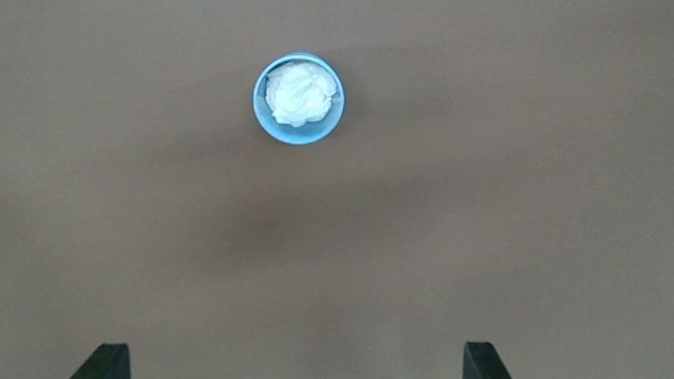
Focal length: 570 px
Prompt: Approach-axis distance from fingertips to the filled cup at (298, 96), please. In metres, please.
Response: 0.380 metres

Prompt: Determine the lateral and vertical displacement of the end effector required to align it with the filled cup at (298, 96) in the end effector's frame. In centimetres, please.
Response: left: 2.4 centimetres; up: 7.2 centimetres

